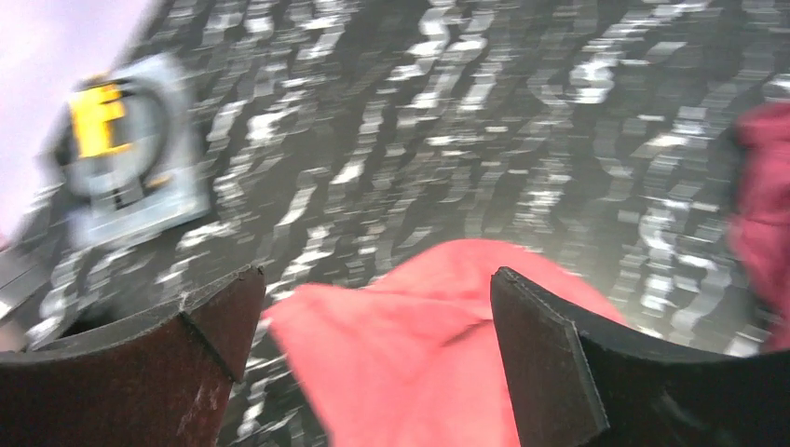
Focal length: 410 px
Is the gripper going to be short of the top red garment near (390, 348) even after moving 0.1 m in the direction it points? no
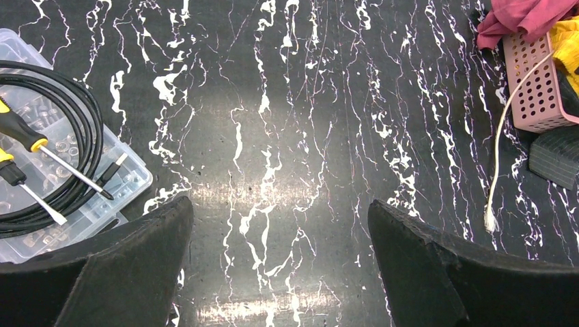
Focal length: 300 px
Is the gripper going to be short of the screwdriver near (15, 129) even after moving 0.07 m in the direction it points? yes
